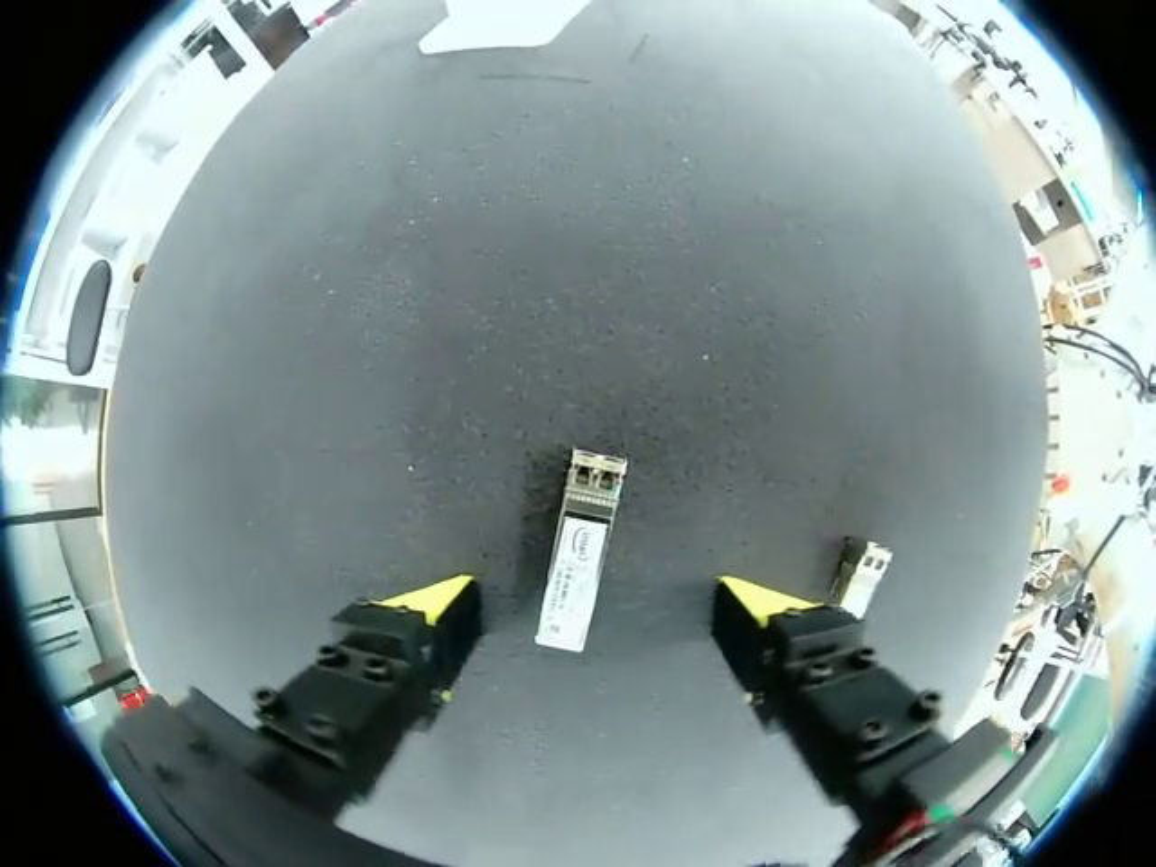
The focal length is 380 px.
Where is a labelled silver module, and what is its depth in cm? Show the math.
Pixel: (591, 492)
Edge pixels: (555, 546), (604, 556)
Apparent size = √((604 − 555)² + (556 − 546)²) = 50 px
True size ≈ 1.3 cm
Distance from the camera = focal length × true size ÷ apparent size = 380 × 1.3 ÷ 50 = 9.9 cm
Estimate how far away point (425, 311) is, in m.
0.10
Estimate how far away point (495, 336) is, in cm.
10.4
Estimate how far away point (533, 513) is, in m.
0.10
